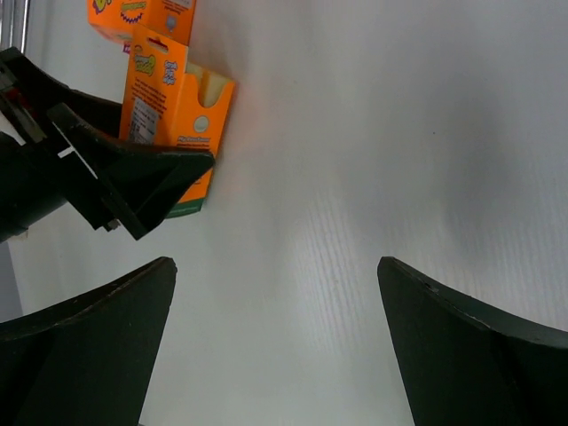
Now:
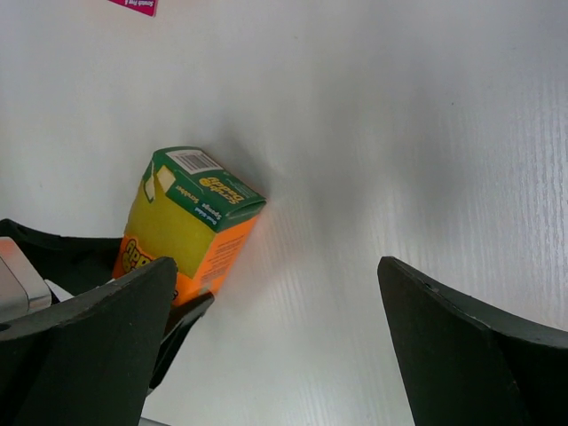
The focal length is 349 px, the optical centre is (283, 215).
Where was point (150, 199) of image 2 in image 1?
moved
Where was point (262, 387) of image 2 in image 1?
[275, 410]
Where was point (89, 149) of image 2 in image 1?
hidden
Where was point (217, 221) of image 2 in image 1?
moved
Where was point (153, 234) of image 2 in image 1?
moved
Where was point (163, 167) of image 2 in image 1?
moved
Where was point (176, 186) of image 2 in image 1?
moved
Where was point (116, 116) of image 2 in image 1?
hidden
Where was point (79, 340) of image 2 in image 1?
on the gripper
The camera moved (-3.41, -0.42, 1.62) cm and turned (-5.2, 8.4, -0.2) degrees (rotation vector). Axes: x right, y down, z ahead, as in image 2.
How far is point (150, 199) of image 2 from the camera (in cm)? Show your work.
Match in image 1: it moved, so can't triangulate
Depth by eye ≈ 23.1 cm
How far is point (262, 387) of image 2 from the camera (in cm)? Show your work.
Match in image 1: (275, 410)
Lens distortion: small
With the camera's turn undone = (275, 410) rotated by (5.2, -8.4, 0.2) degrees = (224, 373)
Shift in x = 224 − 262 = -38 px
Pixels from centre = 224 − 283 = -59 px
Depth = (focal length × move right − pixels from centre × move ahead) ÷ shift = (349 × (-3.41) − (-59) × 1.62) ÷ (-38) = (-1190.09 − (-95.58)) ÷ (-38) = -1094.51 ÷ (-38) = 28.8 cm
